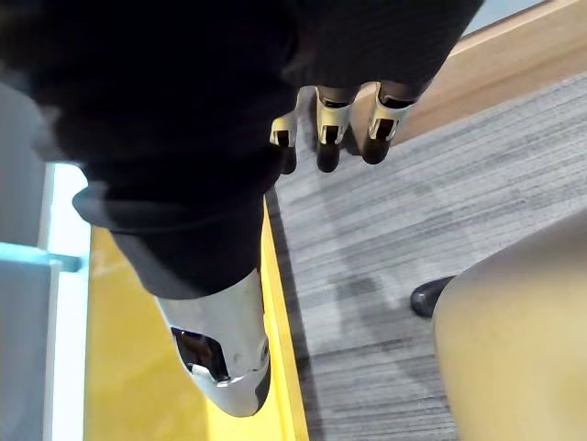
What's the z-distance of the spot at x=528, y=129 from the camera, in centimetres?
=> about 54.3 centimetres
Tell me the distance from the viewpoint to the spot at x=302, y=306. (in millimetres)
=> about 654 millimetres
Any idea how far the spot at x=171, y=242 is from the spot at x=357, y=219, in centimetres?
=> about 61.7 centimetres
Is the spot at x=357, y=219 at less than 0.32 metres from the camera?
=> no
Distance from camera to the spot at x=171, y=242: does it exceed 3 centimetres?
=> yes
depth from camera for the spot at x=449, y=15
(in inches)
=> about 2.5 inches
